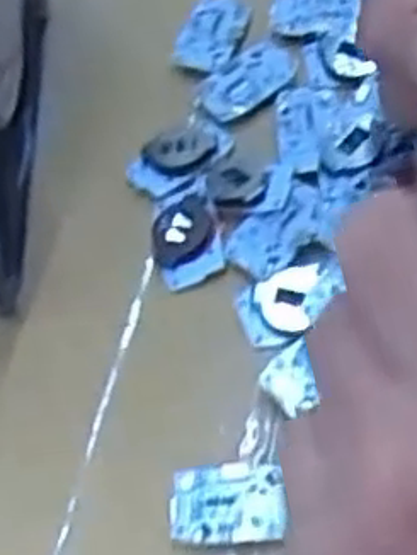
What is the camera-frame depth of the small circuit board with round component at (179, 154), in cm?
29.6
